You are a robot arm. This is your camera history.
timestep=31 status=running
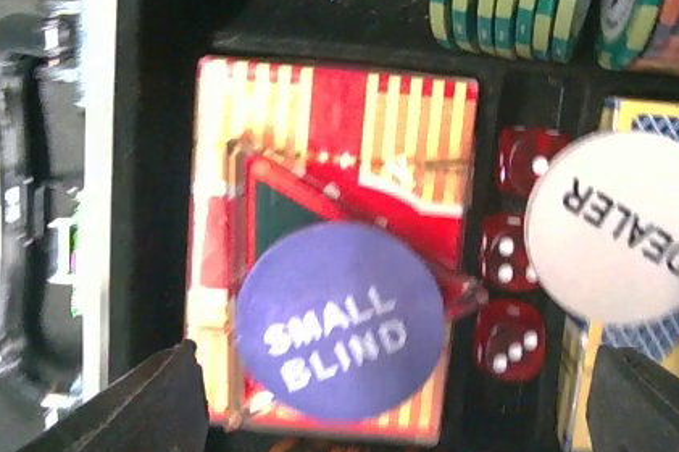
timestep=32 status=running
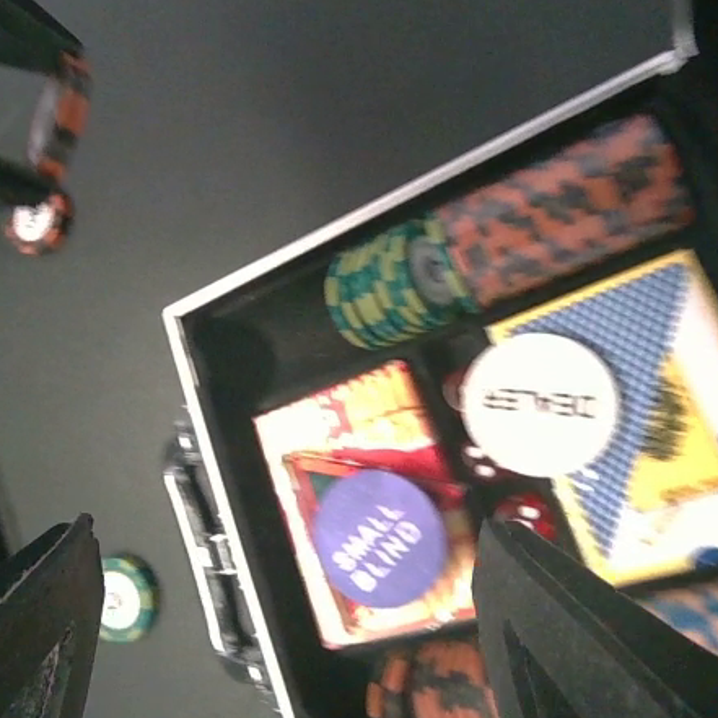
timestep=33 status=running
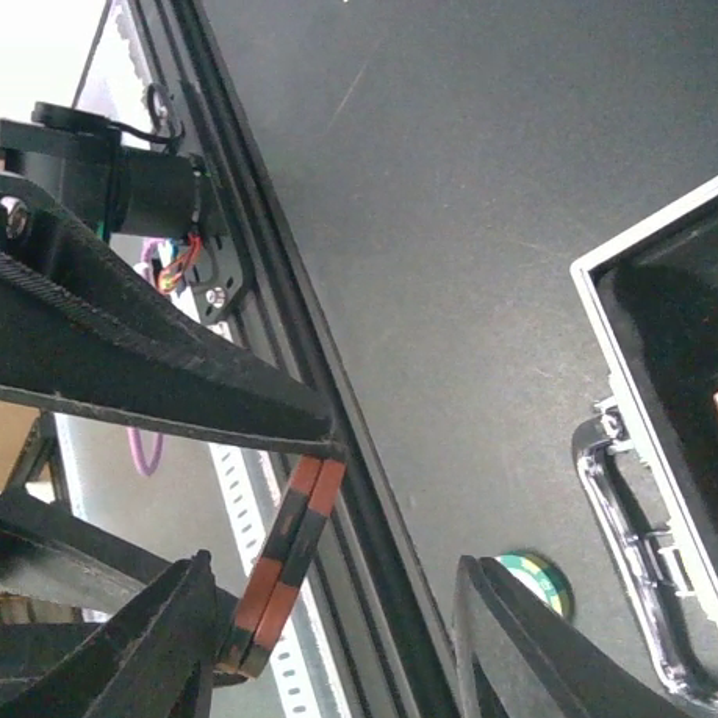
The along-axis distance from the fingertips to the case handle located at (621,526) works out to 107 mm.
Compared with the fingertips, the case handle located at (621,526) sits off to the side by 106 mm to the right.
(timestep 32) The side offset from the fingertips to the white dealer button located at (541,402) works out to 84 mm to the right.
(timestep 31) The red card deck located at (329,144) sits 148 mm from the camera.
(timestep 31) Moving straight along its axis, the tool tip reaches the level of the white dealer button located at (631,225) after 56 mm.
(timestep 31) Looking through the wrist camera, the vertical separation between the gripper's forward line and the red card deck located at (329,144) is 11 mm up.
